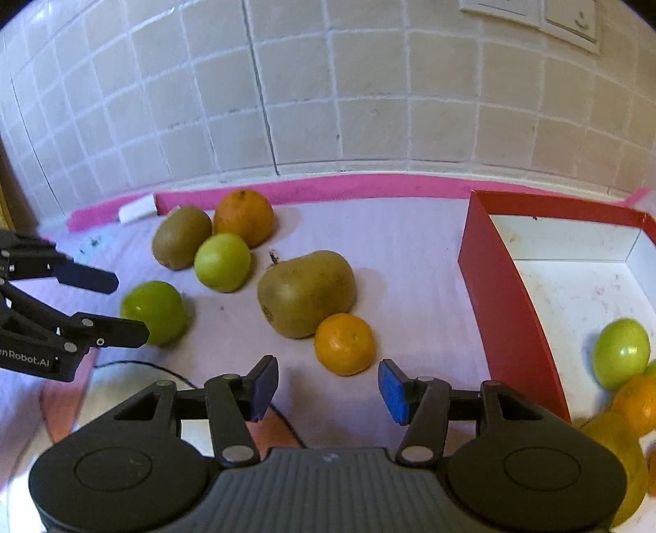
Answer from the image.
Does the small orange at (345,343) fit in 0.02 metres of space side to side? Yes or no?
no
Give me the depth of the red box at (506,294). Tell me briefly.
About 0.150 metres from the camera.
